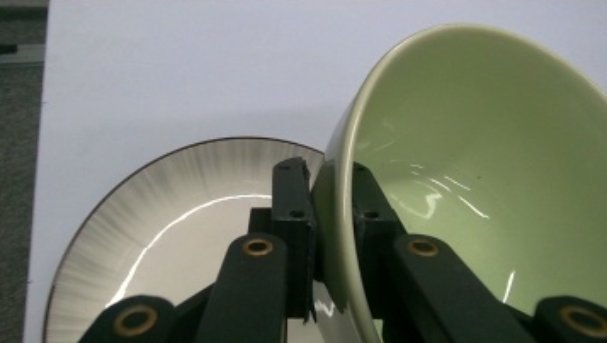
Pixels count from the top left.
I need to know which is nearer the camera, the plate @ (175,194) or the spot at pixel (175,94). plate @ (175,194)
The spot at pixel (84,320) and the spot at pixel (565,7): which is further from the camera? spot at pixel (565,7)
Tell me how much more distant the spot at pixel (29,282) is than the spot at pixel (397,260). Give it in mm. Number only. 110
how far away is the spot at pixel (397,260) from the spot at pixel (483,150)
Give it in mm. Number only. 84
i need the depth for the spot at pixel (483,150)
Give it in mm. Number only. 132
Range to the spot at pixel (422,128) (mm)? Number only. 129
Report the point-to-point distance between the plate @ (175,194) and the spot at pixel (84,320). Give it in mm. Number only. 74
